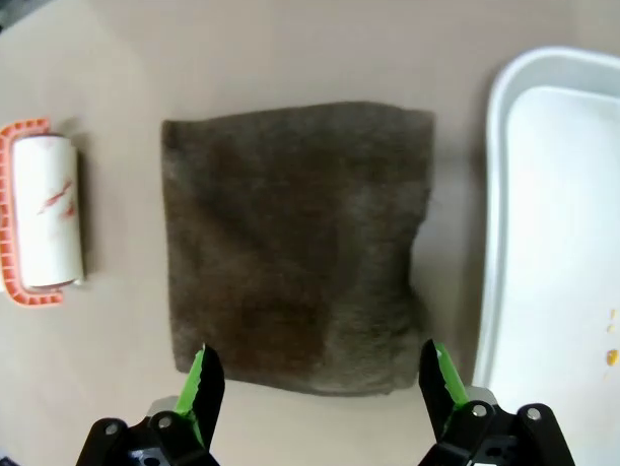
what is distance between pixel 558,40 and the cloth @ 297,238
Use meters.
About 0.20 m

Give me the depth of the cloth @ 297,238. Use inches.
About 8 in

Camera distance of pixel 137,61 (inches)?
About 9 in

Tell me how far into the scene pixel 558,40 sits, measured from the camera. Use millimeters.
About 166 mm

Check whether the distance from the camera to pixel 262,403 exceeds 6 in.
Yes

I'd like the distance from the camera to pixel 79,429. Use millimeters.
About 294 mm

